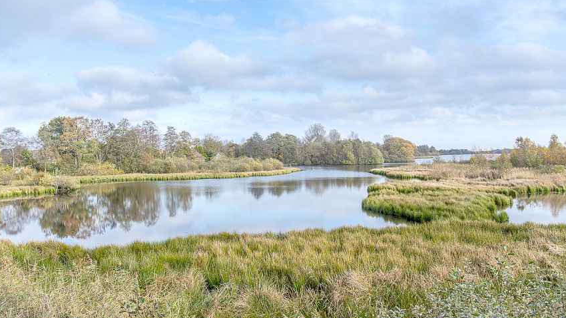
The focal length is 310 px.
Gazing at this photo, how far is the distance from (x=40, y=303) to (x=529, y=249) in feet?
25.3

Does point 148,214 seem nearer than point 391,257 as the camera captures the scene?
No

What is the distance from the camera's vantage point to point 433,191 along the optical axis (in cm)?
1675

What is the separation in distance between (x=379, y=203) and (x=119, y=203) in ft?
47.9

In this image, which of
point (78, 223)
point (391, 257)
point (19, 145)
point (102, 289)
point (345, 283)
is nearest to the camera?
point (102, 289)

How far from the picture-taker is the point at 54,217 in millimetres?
14725

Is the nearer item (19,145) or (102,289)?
(102,289)

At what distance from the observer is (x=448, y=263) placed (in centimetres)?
520

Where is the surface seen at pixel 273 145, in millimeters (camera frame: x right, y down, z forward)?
(-2057, -3051, 69523)

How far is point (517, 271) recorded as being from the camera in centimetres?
453

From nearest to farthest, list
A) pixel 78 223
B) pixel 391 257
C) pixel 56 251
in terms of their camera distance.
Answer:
pixel 391 257
pixel 56 251
pixel 78 223

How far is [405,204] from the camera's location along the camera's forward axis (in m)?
13.9

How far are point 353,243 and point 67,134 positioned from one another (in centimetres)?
4404

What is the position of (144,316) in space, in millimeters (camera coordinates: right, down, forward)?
(-1092, 1242, 2538)

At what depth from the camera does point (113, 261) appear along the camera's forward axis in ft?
19.7

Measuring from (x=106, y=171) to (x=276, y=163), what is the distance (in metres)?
24.5

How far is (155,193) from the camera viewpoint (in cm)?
2284

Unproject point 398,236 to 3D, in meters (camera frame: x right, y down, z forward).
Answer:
(2.93, 1.96, 7.87)

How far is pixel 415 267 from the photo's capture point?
5.14 meters

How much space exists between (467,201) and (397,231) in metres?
6.78

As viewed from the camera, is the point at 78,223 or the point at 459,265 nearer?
the point at 459,265

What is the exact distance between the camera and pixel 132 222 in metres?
13.5

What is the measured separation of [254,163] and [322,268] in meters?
44.2
